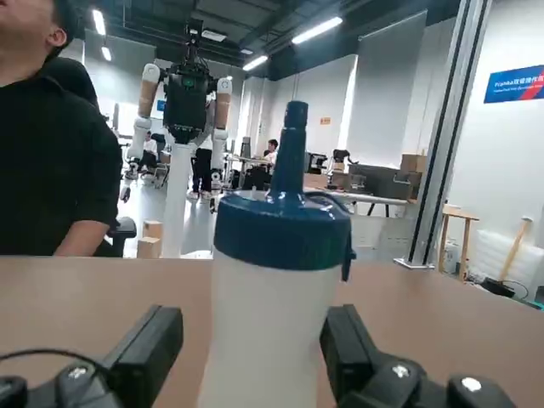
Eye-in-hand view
(1) From this vantage point, how far off is the black shirt at [51, 162]?
Solution: 76 cm
(2) Camera-wise, point [402, 58] or point [226, 52], which is closer?
Solution: Point [402, 58]
(3) Tell me the distance from the viewpoint to point [393, 160].
Solution: 482 cm
(4) Using depth, how far is the black shirt at [51, 162] from point [323, 142]?
Solution: 573 cm
(5) What's the z-distance of point [428, 363] from the camera?
Solution: 32 cm
(6) Of the two, point [514, 220] and point [234, 166], which is closest to the camera?
Solution: Point [514, 220]
